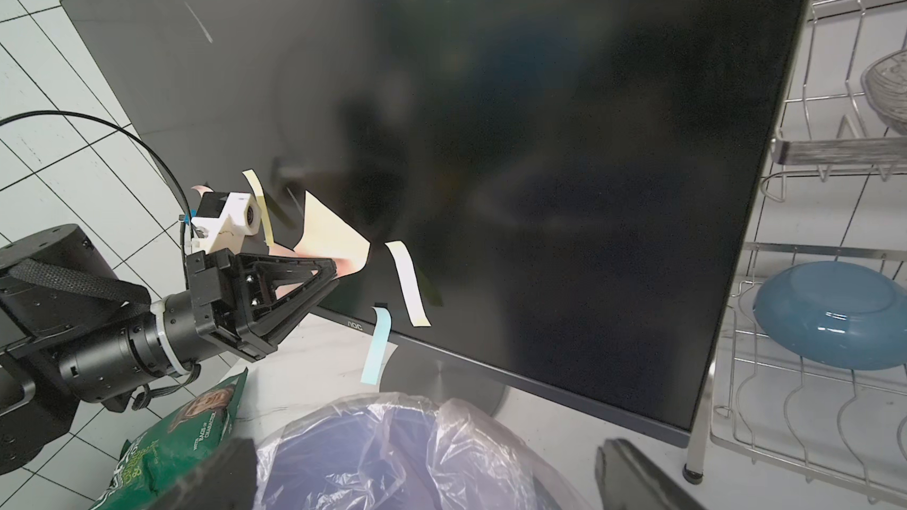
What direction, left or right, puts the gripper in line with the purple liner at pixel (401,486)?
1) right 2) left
2
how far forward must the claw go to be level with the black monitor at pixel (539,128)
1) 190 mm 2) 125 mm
2
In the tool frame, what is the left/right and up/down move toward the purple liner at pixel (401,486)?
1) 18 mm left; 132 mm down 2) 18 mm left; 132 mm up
1
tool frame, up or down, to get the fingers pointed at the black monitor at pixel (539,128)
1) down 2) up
2
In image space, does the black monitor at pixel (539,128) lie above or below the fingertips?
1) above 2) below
1
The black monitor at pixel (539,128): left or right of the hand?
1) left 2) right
2
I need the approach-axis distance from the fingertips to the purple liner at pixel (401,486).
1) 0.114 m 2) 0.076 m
2
